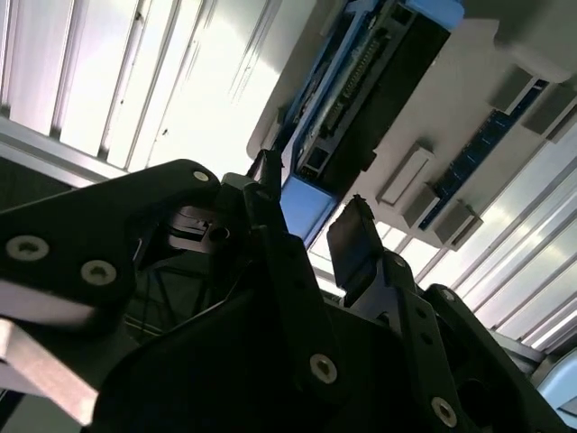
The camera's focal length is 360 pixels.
**Question:** whats closer to the camera the blue rail at <305, 205> or point <477, 180>
**Answer:** The blue rail at <305, 205>.

**Question:** Depth check: is point <489, 325> in front of point <441, 400> from the camera's point of view? Yes or no?
**Answer:** No.

**Question:** I want to know how far point <70, 48> is from the camera. (in m)
**Answer:** About 0.262 m.

